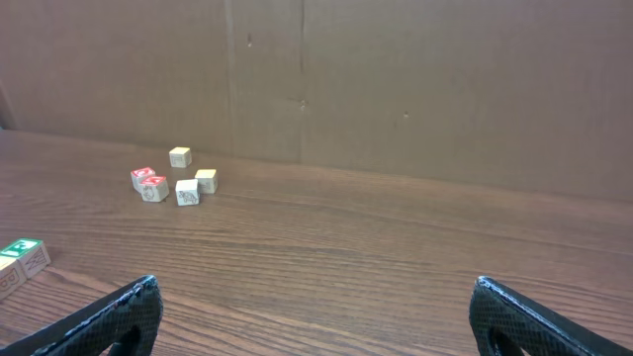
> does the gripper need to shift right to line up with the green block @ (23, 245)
No
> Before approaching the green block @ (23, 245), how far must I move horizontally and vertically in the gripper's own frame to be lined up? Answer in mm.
Left by 320 mm and down by 143 mm
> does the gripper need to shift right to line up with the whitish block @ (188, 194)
No
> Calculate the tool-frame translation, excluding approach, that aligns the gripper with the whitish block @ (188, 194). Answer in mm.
Left by 192 mm and down by 154 mm
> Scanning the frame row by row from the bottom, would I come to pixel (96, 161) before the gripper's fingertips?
No
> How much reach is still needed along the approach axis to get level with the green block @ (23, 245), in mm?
Approx. 212 mm
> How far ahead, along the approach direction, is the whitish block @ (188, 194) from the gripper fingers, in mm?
Approx. 356 mm
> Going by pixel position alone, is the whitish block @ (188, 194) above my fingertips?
Yes
